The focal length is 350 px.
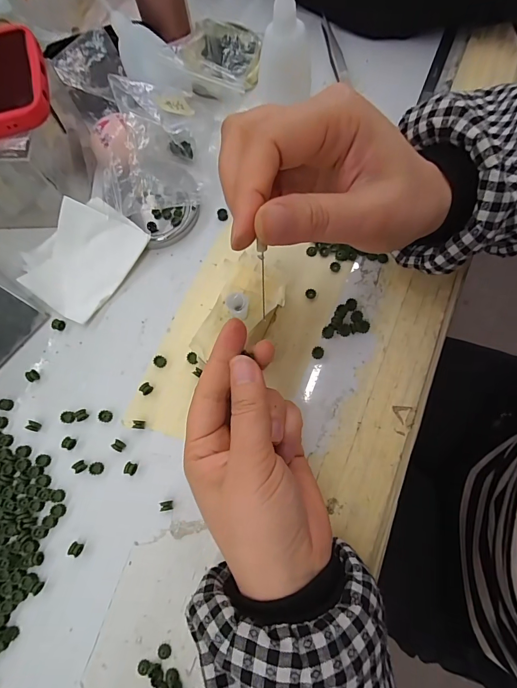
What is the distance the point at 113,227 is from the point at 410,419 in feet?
0.88

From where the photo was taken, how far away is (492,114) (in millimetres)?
240

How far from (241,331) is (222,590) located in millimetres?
132

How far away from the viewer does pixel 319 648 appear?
13.1 centimetres

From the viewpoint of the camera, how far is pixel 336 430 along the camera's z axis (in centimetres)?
24.4

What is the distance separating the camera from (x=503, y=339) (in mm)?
1058

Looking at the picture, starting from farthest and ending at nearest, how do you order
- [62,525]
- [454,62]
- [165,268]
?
[454,62], [165,268], [62,525]

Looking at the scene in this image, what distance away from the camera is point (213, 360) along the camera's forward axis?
0.618ft

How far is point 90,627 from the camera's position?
0.22m

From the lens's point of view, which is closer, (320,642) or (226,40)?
(320,642)

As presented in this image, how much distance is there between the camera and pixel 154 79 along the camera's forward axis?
319 millimetres

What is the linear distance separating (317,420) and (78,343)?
19.4cm

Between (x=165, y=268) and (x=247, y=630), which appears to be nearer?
(x=247, y=630)

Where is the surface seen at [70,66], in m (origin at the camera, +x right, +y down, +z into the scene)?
(-0.156, -0.228, 0.321)

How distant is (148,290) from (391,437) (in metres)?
0.22

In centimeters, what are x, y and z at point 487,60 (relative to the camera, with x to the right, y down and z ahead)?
(20.9, -25.5, 33.7)

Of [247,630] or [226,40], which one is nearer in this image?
[247,630]

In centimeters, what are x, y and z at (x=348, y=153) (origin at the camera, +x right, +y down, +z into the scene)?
(4.0, -8.3, 16.4)

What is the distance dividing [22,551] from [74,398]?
10.6 cm

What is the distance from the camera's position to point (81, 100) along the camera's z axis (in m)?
0.33

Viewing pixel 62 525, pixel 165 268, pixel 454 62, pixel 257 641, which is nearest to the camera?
pixel 257 641

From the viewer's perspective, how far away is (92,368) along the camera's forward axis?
274 mm

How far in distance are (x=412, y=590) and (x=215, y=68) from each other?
53.7 centimetres
